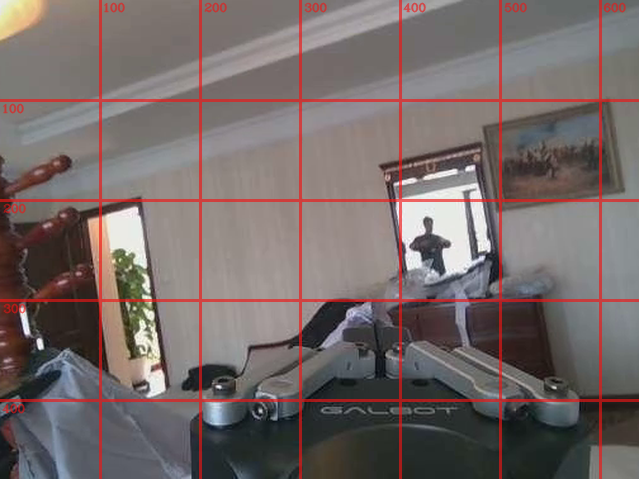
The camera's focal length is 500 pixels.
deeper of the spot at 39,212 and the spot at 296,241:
The spot at 39,212.
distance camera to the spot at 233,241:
14.2 feet.
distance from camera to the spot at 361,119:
12.4 feet.
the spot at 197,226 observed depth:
14.7 feet.
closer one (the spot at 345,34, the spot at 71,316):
The spot at 345,34.
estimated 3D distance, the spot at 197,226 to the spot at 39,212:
5.9 feet.
